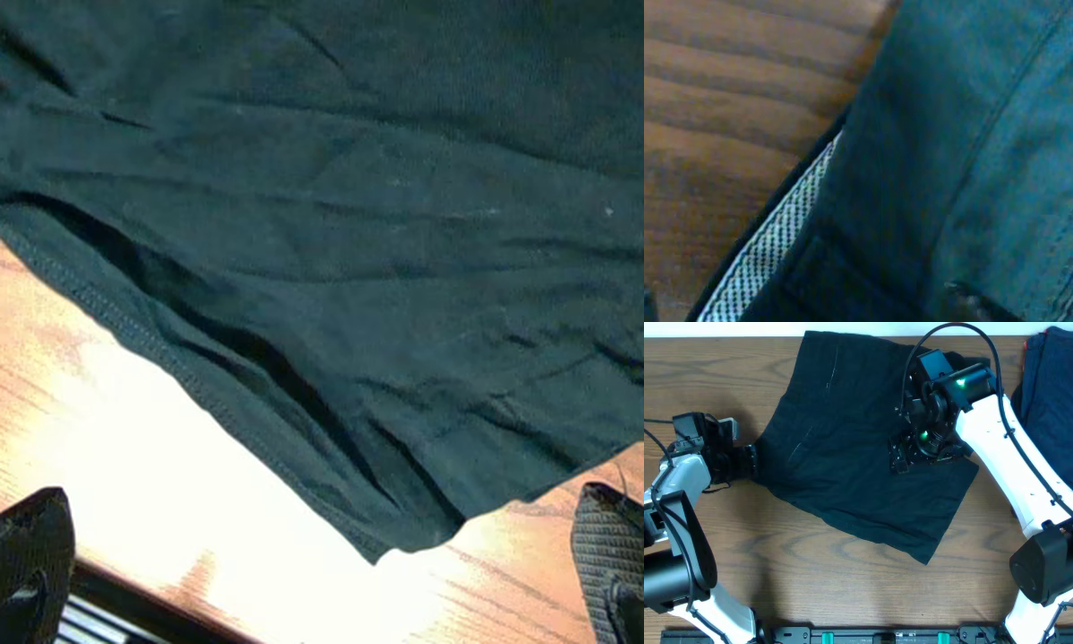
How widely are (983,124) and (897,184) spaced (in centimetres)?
3.1

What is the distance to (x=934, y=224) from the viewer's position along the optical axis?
118 mm

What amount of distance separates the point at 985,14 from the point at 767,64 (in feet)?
0.207

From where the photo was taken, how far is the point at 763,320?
0.326ft

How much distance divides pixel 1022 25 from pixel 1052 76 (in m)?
0.017

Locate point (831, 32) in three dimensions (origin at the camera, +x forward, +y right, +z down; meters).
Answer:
(0.113, -0.008, -0.036)

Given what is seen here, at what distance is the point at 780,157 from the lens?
109 millimetres

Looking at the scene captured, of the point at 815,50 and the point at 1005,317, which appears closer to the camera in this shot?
the point at 1005,317

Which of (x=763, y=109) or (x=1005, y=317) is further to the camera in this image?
(x=763, y=109)

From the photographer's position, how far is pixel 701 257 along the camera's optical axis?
10.2cm

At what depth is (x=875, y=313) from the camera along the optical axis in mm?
112

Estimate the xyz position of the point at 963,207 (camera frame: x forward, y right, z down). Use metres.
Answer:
(0.121, 0.029, 0.013)

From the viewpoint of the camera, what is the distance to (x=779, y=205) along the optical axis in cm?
10.5

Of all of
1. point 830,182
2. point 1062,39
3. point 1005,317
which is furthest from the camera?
point 1062,39

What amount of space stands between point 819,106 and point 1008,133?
0.054 metres

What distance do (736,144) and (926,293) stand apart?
66 millimetres

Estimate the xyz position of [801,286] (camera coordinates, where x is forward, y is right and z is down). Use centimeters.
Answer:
(10.4, -1.5, 3.2)

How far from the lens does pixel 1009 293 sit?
12.7cm

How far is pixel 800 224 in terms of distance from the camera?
103mm

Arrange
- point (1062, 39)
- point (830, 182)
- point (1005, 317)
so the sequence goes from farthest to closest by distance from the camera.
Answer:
point (1062, 39) → point (830, 182) → point (1005, 317)

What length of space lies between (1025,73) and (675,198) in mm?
103

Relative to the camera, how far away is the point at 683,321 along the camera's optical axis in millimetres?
101
